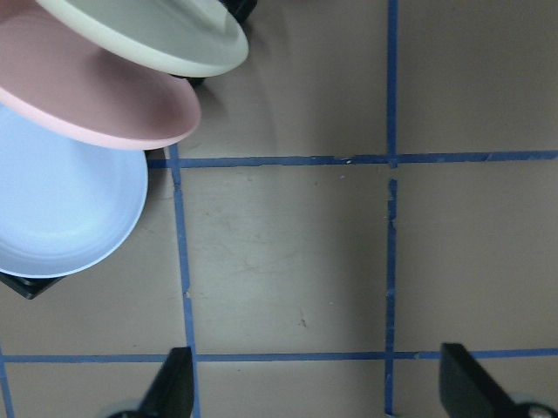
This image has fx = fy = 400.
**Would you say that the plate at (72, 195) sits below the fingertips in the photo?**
No

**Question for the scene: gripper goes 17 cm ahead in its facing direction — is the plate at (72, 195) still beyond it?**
Yes

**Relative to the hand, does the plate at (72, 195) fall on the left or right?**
left

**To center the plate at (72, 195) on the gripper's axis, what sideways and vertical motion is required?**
Left 22.7 cm, then up 4.4 cm

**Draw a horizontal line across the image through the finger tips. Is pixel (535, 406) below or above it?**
Below

